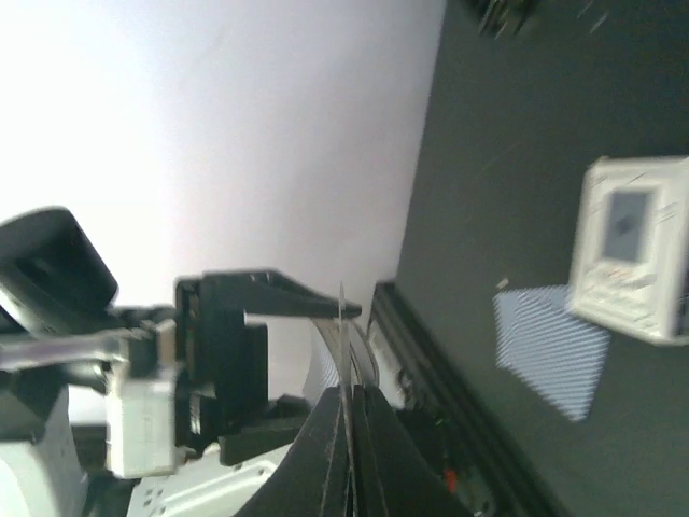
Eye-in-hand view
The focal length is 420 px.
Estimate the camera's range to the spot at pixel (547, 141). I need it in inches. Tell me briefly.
About 12.5 in.

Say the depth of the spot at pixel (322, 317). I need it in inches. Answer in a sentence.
I'd estimate 9.1 in.

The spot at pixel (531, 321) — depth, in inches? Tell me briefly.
Close to 12.8 in.

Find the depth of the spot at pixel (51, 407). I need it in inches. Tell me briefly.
Estimated at 11.1 in.

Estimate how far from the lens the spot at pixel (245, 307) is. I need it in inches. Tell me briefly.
Depth: 9.2 in.

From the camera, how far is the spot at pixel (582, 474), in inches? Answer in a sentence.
It's 10.5 in away.

